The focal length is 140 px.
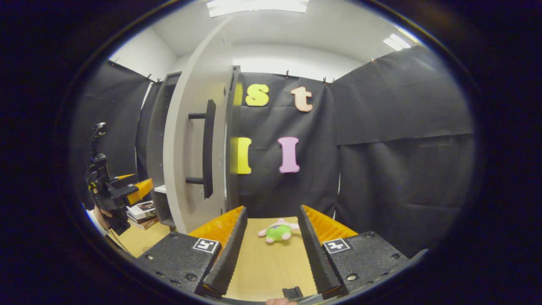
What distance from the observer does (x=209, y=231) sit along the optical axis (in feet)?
0.265

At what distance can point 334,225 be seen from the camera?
0.288 feet

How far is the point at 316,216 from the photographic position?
115mm

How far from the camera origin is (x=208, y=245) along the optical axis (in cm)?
5.5

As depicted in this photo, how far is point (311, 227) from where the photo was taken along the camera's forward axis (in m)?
0.094

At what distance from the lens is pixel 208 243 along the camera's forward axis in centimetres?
5.7
